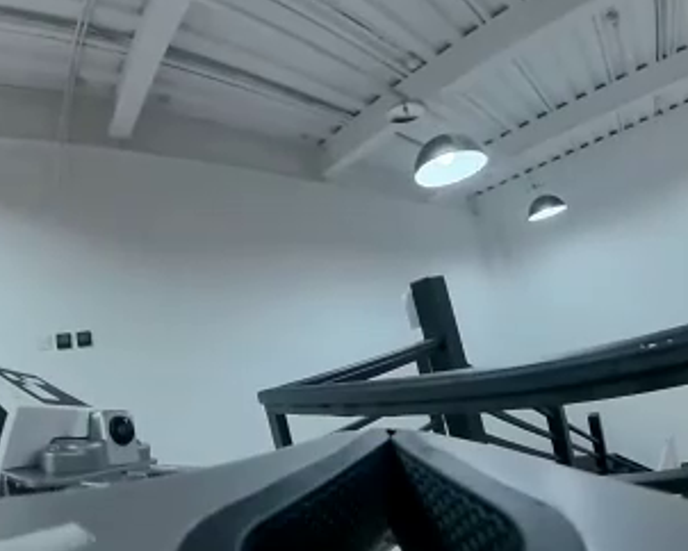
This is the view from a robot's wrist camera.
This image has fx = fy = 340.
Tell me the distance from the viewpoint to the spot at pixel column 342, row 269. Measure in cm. Estimated at 334.0 cm.
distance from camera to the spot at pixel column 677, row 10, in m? Maybe 1.625 m.
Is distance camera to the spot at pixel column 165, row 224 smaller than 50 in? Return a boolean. False
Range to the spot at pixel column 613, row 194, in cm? That's 406.8 cm.
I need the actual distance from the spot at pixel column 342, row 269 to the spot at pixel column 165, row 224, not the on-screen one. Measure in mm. My estimate is 1637 mm.
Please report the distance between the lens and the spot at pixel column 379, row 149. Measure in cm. It's roughly 370.6 cm from the lens.
